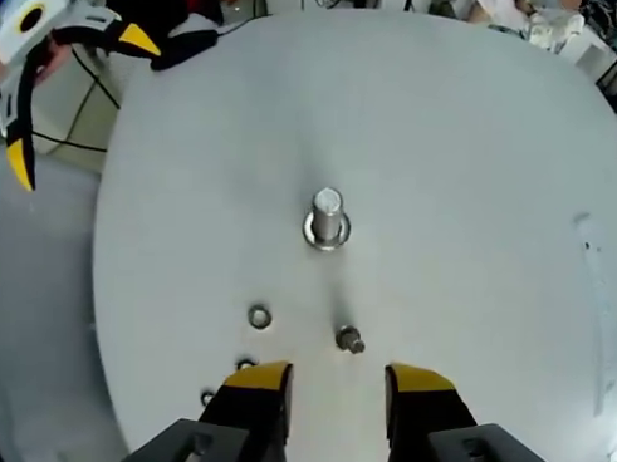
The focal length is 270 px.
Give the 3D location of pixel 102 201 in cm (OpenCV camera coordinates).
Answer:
(-24.1, -3.9, 24.3)

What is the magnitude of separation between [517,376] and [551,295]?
3.74 inches

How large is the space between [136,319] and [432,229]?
28.2 centimetres

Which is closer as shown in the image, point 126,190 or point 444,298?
point 444,298

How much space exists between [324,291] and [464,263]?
4.96 inches

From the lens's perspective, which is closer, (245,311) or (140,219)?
(245,311)

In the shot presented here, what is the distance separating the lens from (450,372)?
0.580ft

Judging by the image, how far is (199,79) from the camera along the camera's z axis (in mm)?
292

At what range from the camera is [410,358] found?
0.184m

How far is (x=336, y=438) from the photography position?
16.5 centimetres

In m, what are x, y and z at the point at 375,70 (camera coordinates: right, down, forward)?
(0.078, -0.202, 0.283)

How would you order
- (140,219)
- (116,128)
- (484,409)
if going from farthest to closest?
(116,128), (140,219), (484,409)

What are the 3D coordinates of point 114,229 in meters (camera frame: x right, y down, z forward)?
(-0.206, -0.006, 0.230)

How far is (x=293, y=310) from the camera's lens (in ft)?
0.657

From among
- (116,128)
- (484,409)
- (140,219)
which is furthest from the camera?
(116,128)

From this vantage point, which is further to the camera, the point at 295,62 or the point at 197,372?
the point at 295,62

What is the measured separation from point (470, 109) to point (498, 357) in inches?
11.16

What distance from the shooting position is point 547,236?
8.25 inches

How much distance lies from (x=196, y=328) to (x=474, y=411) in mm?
254

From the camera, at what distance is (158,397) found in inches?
7.00

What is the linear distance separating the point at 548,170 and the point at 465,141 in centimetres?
14.0

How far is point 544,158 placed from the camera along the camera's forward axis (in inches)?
9.57

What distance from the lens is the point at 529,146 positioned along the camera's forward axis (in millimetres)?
248
